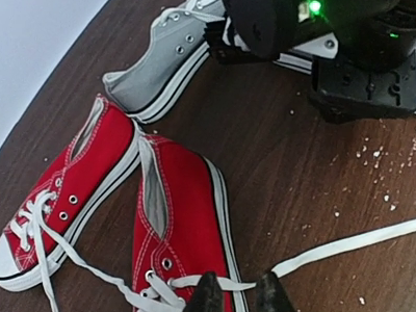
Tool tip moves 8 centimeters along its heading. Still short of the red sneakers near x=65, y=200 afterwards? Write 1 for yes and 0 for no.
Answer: 1
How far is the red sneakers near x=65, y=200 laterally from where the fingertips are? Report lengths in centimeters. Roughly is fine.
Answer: left 17 centimeters
